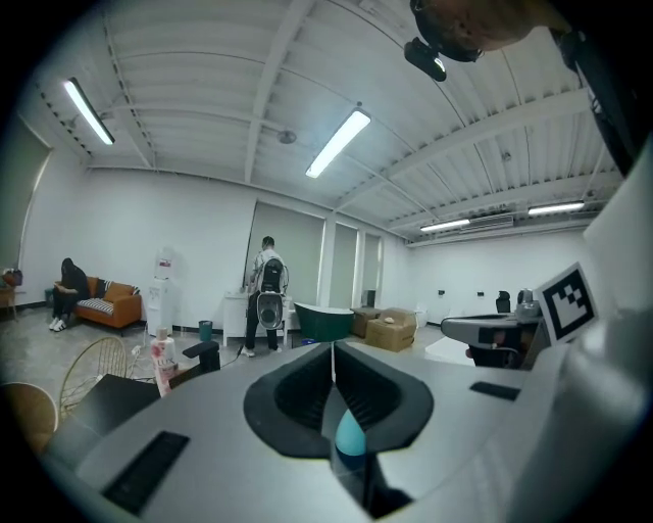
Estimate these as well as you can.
<question>So how far away from us is the spot at (314, 308) in this picture? A rough figure will do.</question>
<answer>270 cm</answer>
<question>So how far away from us is the spot at (441, 196) in this picture? A rough figure will do.</question>
<answer>246 cm</answer>
<question>So how far away from us is the spot at (395, 319) in this picture? A rough figure will do.</question>
<answer>257 cm</answer>
<question>So how far away from us is the spot at (319, 298) in this picture? A rough figure will do.</question>
<answer>326 cm</answer>
<question>So how far away from us is the spot at (413, 164) in this picture? A rough figure will do.</question>
<answer>168 cm</answer>
